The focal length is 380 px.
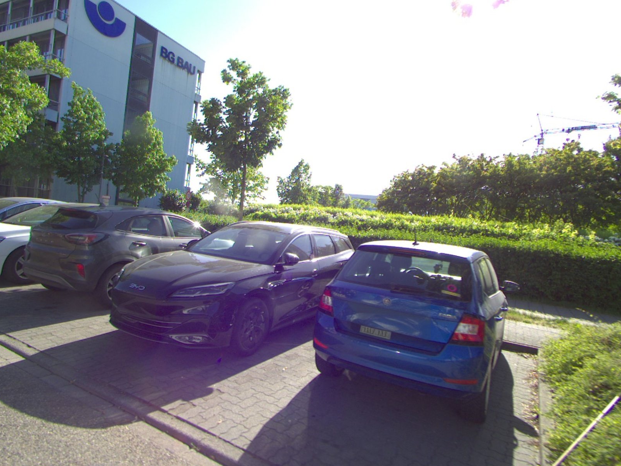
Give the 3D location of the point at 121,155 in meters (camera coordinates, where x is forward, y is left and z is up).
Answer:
(31.01, 15.38, 6.06)

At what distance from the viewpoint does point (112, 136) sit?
36.2 m

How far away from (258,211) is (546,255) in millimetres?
14728

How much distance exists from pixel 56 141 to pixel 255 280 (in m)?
28.0

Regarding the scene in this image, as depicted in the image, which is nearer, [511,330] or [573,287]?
[511,330]

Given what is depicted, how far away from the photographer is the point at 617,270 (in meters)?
9.97

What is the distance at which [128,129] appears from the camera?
3198 centimetres

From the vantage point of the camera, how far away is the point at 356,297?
341 centimetres

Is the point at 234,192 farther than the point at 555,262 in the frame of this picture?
Yes

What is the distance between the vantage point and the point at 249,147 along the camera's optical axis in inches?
439

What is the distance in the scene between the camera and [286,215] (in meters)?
19.7

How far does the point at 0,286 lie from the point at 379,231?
11220 mm

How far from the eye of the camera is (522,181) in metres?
22.4

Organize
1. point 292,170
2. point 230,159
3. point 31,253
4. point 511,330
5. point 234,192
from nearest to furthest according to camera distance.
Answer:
point 31,253, point 511,330, point 230,159, point 234,192, point 292,170

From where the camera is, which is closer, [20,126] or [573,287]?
[573,287]

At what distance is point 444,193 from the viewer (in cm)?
2481

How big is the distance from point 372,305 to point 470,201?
23226 mm

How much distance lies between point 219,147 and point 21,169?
79.7 feet

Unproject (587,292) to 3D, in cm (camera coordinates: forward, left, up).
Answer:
(1045, -745, -156)

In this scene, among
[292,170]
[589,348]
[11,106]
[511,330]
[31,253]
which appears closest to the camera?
[589,348]

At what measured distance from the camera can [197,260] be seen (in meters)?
4.68

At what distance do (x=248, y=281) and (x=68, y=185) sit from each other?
35499mm

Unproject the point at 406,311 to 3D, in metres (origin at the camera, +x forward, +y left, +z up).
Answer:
(3.19, -0.80, -0.63)
